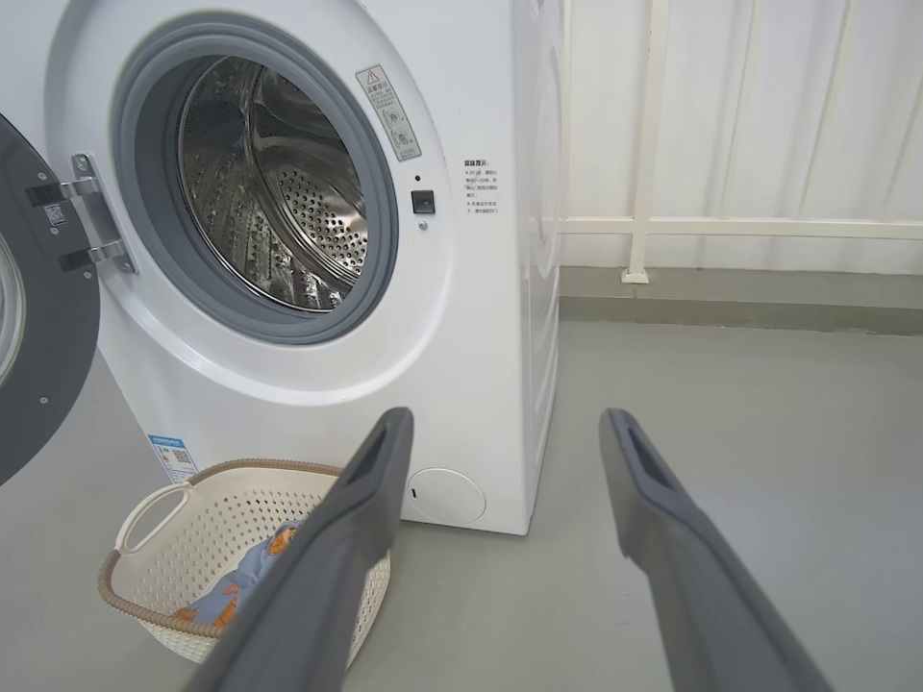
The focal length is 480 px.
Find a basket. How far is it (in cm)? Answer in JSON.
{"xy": [249, 493], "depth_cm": 61.4}
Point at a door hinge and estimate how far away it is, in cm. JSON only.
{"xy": [83, 190], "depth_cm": 48.5}
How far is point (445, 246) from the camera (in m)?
0.448
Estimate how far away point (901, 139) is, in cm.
97.5
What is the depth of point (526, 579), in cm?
57.3
